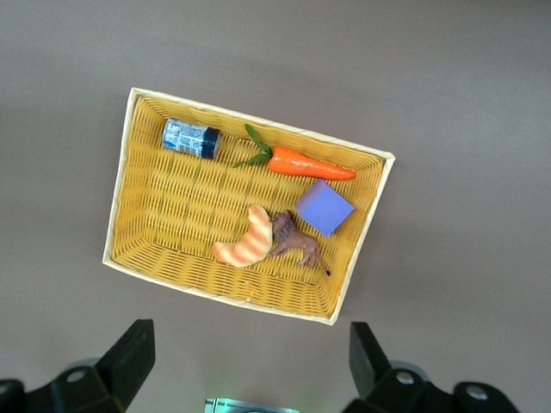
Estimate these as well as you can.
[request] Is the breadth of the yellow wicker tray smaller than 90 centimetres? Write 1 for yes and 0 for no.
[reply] 1
